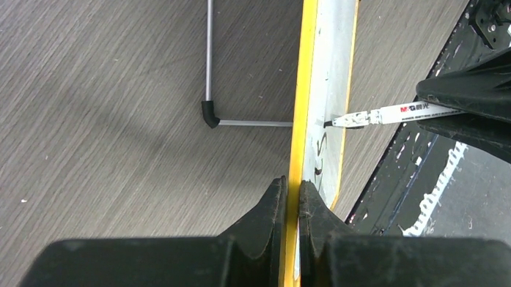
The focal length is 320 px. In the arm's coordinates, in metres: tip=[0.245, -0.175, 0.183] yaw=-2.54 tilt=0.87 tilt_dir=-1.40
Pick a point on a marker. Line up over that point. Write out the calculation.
Marker: at (396, 111)
Going straight down, the gripper lands at: (213, 149)
Error right in the picture ≈ 0.066 m
Error up in the picture ≈ 0.035 m
Picture right, in the arm's axes = (cos(yaw), sin(yaw)) = (cos(-2.54), sin(-2.54)) = (-0.824, -0.566)
Picture up, in the arm's axes = (-sin(yaw), cos(yaw)) = (0.566, -0.824)
Move = error right × picture right + error up × picture up = 0.066 × (-0.824, -0.566) + 0.035 × (0.566, -0.824) = (-0.035, -0.066) m
New position = tip + move = (0.245, -0.175) + (-0.035, -0.066) = (0.210, -0.241) m
Length of the move = √((-0.035)² + (-0.066)²) = 0.075 m
Already lined up (within 0.02 m)? 0.075 ≥ 0.02, so no
